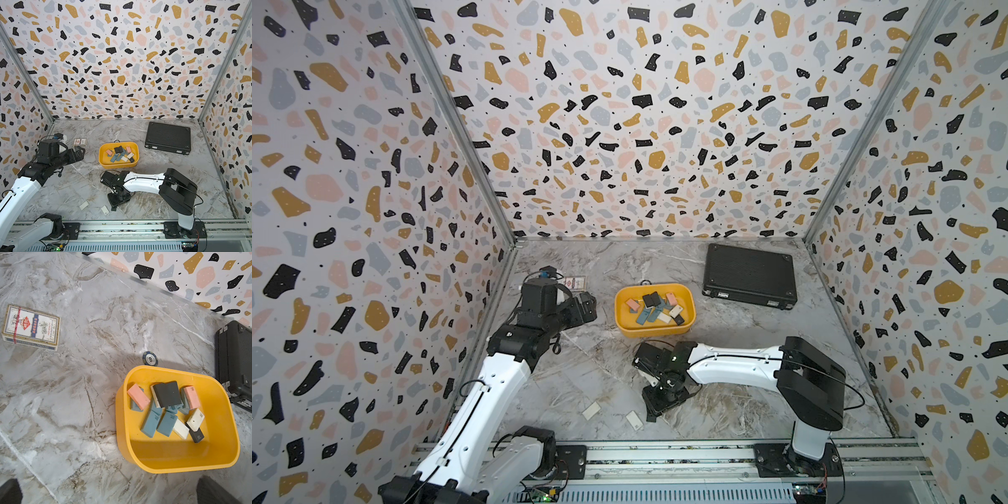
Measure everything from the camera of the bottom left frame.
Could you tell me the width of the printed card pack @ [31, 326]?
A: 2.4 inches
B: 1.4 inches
A: 2.4 inches
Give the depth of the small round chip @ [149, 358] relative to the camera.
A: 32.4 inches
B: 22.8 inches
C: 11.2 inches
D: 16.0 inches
D: 16.0 inches
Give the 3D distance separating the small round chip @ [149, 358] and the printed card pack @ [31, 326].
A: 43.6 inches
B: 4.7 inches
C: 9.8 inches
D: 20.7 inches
C: 9.8 inches
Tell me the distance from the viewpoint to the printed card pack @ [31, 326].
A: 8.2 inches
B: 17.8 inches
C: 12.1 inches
C: 12.1 inches
